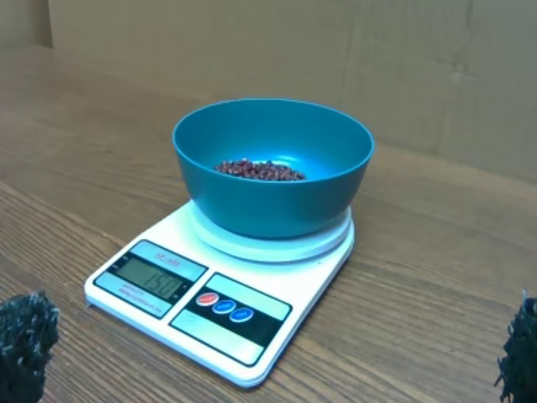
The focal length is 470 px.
Is the width of the blue bowl above 6 cm? Return a boolean. Answer: true
